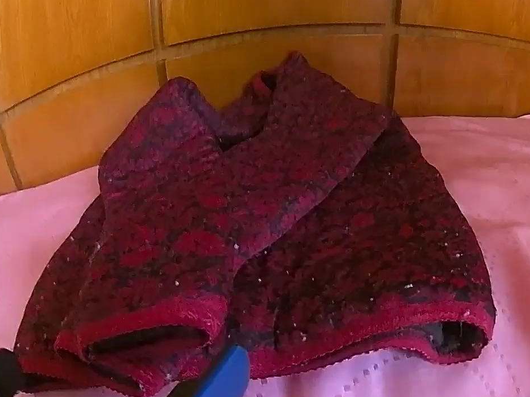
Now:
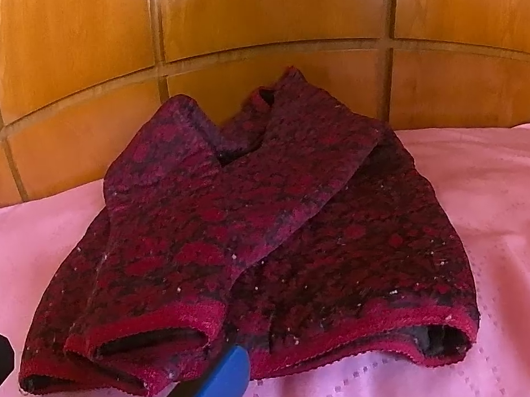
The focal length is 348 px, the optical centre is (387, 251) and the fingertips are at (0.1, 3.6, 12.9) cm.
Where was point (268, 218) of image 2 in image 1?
[272, 205]
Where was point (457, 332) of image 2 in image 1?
[474, 329]
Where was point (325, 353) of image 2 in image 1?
[335, 351]
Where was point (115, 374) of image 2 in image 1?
[109, 374]
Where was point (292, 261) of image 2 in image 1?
[296, 252]
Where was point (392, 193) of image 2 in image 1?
[400, 181]
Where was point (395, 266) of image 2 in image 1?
[407, 258]
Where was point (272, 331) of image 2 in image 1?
[277, 327]
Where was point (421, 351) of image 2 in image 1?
[435, 348]
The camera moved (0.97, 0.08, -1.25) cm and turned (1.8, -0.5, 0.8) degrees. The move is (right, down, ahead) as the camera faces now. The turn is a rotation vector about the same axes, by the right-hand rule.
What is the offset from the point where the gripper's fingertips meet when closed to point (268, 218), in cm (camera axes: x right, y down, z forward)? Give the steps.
Same point in image 1: (272, 205)
Lens distortion: small
With the camera's turn undone = (272, 205) rotated by (-1.8, 0.5, -0.8) degrees = (275, 218)
Parallax in x = 275 - 268 = 7 px, too small to triangulate
Depth by eye ≈ 24.3 cm
Right of the camera ≈ -8.7 cm
Down from the camera ≈ -2.4 cm
Offset = (right, down, depth) - fingertips = (-8.7, -2.4, 24.3) - (0.1, 3.6, 12.9) = (-8.8, -6.0, 11.4) cm
Between the fingers? no
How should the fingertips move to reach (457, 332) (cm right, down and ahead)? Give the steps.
Same point in image 1: (474, 329)
Lens distortion: small
With the camera's turn undone = (474, 329) rotated by (-1.8, 0.5, -0.8) degrees = (479, 339)
Parallax in x = 479 - 457 = 22 px
Pixels from centre = 479 - 387 = 92 px
Depth = (focal length · move right - pixels from centre · move ahead) / parallax = (348 · 0.97 - 92 · (-1.25)) / 22 = (337.56 - (-115)) / 22 = 452.56 / 22 = 20.6 cm
Right of the camera ≈ 4.3 cm
Down from the camera ≈ 5.0 cm
Offset = (right, down, depth) - fingertips = (4.3, 5.0, 20.6) - (0.1, 3.6, 12.9) = (4.2, 1.4, 7.7) cm
Between the fingers? no
